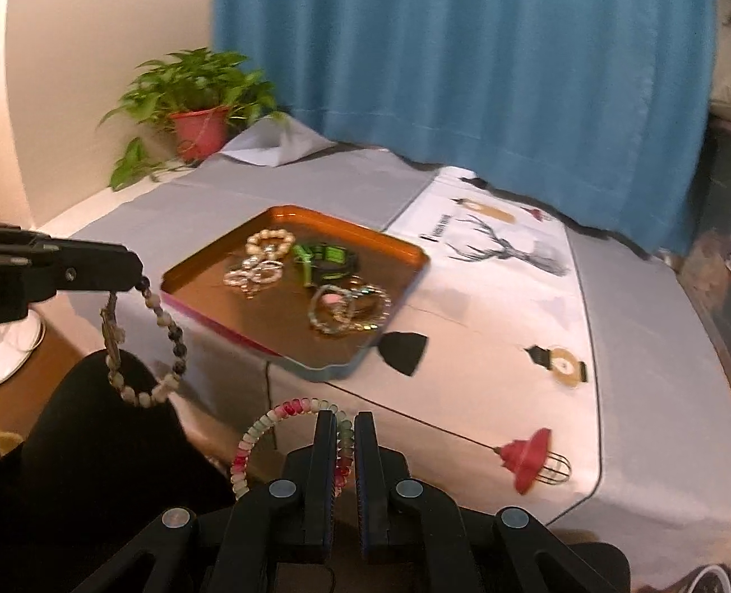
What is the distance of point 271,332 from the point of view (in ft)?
1.057

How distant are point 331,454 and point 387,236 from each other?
40.4 cm

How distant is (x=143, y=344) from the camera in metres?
0.381

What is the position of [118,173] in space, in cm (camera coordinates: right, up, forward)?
(-57.9, 31.2, 63.3)

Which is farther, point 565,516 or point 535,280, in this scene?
point 535,280

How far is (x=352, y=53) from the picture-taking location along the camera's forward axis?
2.206 ft

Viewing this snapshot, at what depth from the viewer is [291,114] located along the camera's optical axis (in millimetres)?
808

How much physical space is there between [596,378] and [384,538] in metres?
0.367

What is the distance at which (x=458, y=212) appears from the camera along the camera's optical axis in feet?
2.034

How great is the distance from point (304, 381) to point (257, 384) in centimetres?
5.9

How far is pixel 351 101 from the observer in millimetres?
758

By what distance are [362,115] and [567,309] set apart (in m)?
0.666

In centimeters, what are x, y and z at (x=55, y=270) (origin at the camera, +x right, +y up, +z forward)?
(-11.6, 1.4, 9.1)

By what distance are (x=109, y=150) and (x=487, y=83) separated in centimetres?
89.9

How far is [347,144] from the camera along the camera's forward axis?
34.32 inches

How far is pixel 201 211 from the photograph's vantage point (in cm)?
52.8

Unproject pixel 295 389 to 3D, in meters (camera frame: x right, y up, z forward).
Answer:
(-0.062, -0.082, 0.292)

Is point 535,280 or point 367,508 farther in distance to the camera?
point 535,280

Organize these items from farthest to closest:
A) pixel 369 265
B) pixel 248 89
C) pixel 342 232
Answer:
1. pixel 248 89
2. pixel 342 232
3. pixel 369 265

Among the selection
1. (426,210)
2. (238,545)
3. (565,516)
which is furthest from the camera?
(426,210)

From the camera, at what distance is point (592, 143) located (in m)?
0.551

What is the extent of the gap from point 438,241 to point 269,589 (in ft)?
1.647
